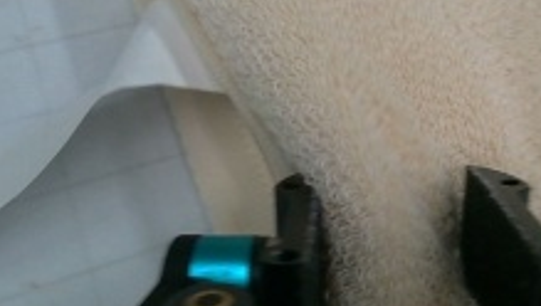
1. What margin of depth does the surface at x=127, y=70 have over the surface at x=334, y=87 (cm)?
It's 2.2 cm farther away.
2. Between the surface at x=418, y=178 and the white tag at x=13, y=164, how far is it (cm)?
Straight line: 8.3 cm.
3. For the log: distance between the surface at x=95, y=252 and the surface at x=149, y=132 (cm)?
roughly 3.0 cm
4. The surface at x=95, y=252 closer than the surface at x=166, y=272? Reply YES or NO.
NO
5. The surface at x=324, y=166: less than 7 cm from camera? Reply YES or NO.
NO
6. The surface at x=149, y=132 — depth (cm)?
Close to 12.6 cm.
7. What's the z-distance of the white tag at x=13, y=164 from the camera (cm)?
Roughly 11.9 cm from the viewpoint.
